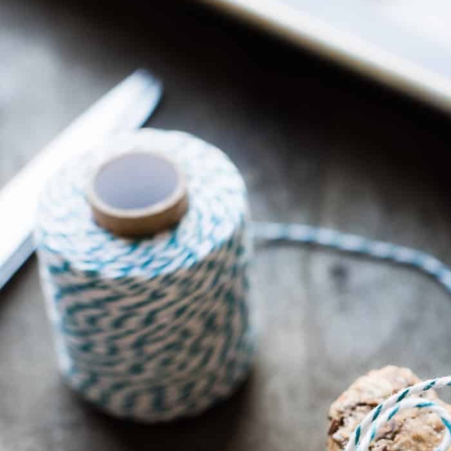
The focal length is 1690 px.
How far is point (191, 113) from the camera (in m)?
0.506
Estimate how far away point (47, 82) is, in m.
0.513
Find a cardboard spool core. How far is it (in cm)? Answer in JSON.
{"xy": [138, 195], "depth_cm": 41.4}
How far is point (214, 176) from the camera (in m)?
0.420
